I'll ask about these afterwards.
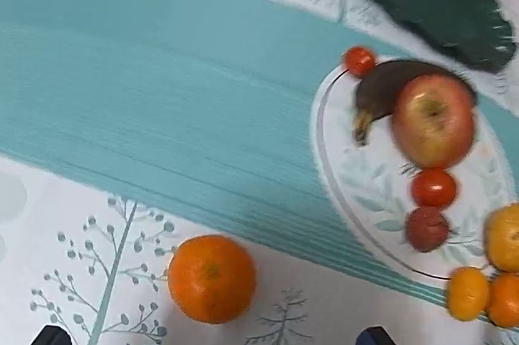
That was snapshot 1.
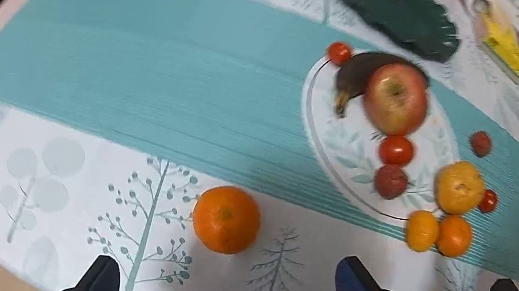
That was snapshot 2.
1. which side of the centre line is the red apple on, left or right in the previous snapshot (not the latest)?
right
